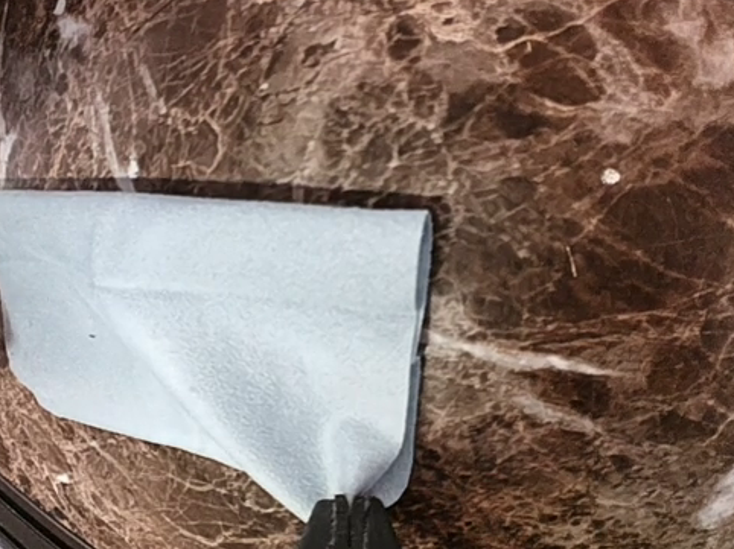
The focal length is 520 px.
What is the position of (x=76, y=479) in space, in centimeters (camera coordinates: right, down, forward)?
(-9.5, 6.9, 14.5)

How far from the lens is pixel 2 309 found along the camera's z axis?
0.455 ft

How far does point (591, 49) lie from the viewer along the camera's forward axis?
7.3 cm

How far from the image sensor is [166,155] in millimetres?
105

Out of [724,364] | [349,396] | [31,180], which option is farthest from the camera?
[31,180]

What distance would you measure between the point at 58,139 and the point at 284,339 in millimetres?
83

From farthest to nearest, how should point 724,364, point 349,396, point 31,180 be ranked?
1. point 31,180
2. point 349,396
3. point 724,364

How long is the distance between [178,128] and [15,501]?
0.177 m

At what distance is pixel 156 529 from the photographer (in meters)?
0.134

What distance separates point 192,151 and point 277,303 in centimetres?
3.7

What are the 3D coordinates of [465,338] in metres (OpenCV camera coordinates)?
(0.017, 0.011, 0.091)

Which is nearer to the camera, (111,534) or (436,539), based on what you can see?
(436,539)

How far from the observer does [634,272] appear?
78 millimetres

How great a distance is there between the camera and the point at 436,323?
9.2 centimetres

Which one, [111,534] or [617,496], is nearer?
[617,496]

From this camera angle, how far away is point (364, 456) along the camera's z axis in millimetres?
97

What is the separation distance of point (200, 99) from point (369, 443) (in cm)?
7.7

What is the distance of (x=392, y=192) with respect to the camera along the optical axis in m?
0.090

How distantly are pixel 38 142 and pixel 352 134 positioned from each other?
0.306ft

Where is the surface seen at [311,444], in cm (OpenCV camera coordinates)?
(-1.1, 3.5, 10.2)

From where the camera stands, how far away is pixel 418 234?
0.084 m

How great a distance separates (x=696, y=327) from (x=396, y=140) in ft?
0.201

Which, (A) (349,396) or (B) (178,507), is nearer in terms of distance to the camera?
(A) (349,396)
